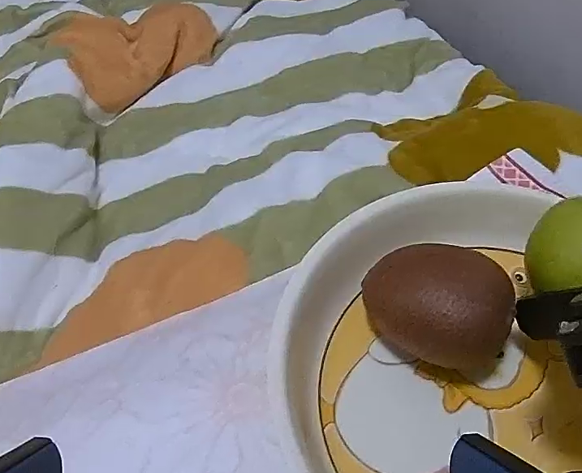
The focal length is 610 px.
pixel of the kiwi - (435,303)
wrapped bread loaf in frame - No
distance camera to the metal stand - No metal stand in this image
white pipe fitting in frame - No
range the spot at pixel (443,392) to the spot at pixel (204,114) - 52.6 centimetres
